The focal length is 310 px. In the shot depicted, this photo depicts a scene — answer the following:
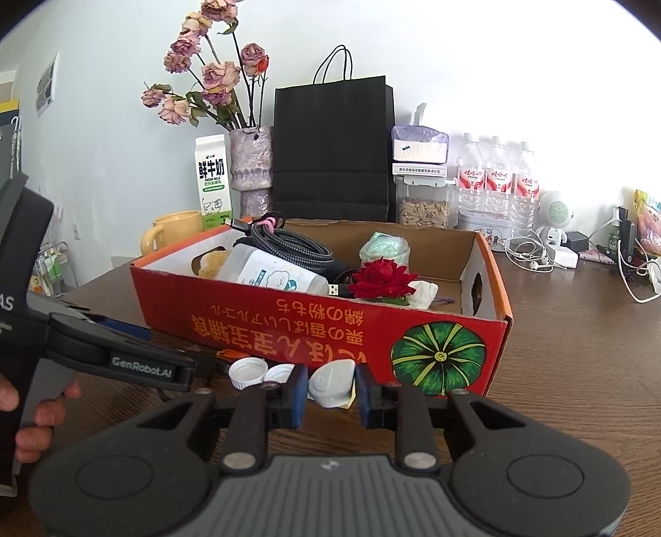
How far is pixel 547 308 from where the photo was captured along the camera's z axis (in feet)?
1.02

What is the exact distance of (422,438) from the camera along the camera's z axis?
64 mm

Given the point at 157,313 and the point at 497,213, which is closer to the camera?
the point at 157,313

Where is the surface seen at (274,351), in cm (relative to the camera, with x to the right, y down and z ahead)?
(-4.3, 4.0, 22.7)

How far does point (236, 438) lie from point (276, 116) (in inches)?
26.61

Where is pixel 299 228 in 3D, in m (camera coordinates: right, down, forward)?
(-0.045, -0.099, 0.428)

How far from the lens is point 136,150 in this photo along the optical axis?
0.86 metres

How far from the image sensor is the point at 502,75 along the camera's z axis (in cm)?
46.1

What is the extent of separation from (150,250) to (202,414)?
46.6 centimetres

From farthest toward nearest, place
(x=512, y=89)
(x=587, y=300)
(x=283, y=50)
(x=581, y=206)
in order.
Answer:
(x=283, y=50), (x=581, y=206), (x=512, y=89), (x=587, y=300)

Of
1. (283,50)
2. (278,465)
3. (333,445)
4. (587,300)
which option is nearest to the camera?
(278,465)

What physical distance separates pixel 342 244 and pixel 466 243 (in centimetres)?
16.5

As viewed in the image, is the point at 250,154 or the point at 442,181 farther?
the point at 250,154

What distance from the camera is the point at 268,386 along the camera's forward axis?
0.10 meters

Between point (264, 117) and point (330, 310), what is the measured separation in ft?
2.30

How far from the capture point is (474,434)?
0.06 metres

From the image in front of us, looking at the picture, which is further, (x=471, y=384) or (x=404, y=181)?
(x=404, y=181)

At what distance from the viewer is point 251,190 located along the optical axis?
2.169ft

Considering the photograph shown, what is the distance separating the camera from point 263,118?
682mm

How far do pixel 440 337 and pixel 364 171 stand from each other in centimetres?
47.3

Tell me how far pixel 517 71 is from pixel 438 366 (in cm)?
69.4

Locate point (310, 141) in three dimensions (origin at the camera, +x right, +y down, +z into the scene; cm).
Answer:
(-4.2, -32.5, 57.8)

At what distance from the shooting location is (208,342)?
0.25 m
